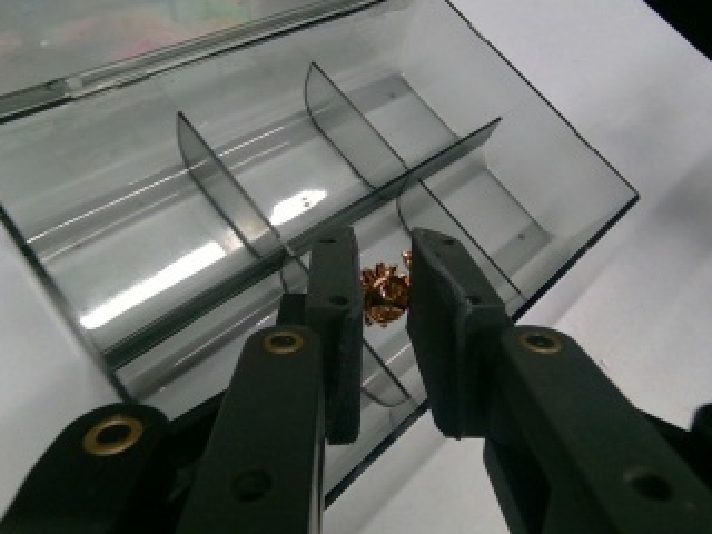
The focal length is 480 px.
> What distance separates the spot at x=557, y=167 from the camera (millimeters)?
199 mm.
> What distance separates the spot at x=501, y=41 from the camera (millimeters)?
277 mm.
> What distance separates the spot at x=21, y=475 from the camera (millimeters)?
126 mm.
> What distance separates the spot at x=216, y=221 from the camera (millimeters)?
173 mm.
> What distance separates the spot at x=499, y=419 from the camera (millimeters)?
77 mm.
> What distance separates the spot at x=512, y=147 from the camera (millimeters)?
210 mm.
